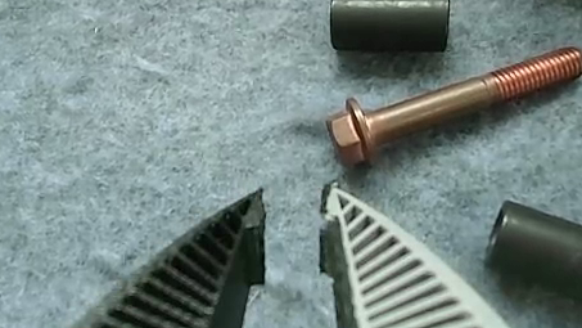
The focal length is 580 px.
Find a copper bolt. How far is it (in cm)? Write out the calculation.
Location: (357, 133)
Edges: (333, 140), (566, 47)
Size in the image = √((566 - 333)² + (140 - 47)²) = 251 px
True size ≈ 7.3 cm
Distance = focal length · true size / size in the image = 580 · 7.3 / 251 = 16.9 cm
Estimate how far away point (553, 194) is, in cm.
15.8
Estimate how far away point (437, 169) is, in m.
0.165
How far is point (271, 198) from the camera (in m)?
0.170
